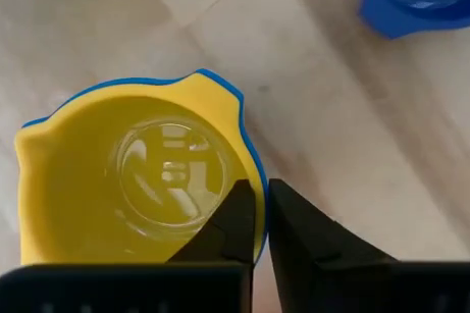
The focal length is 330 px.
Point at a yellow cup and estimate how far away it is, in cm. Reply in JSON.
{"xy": [137, 158], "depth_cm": 12.5}
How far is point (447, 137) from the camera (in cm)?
12.9
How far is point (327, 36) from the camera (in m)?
0.133
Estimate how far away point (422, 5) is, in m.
0.117
